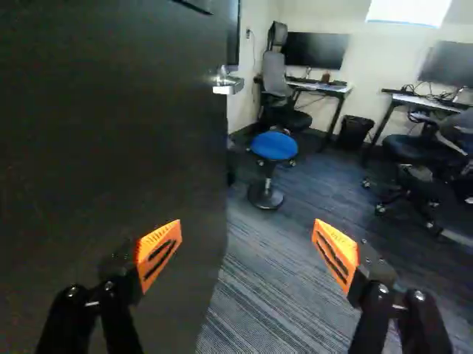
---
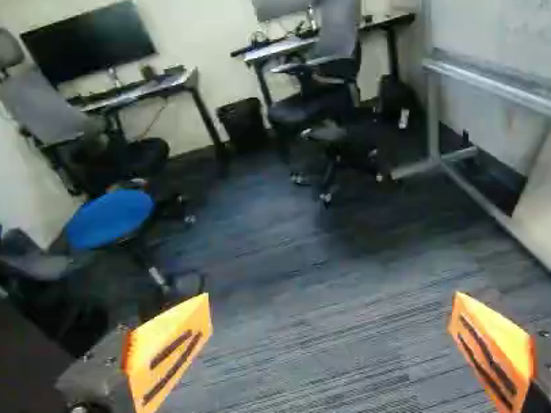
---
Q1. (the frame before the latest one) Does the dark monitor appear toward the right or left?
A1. right

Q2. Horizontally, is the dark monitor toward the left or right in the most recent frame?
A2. left

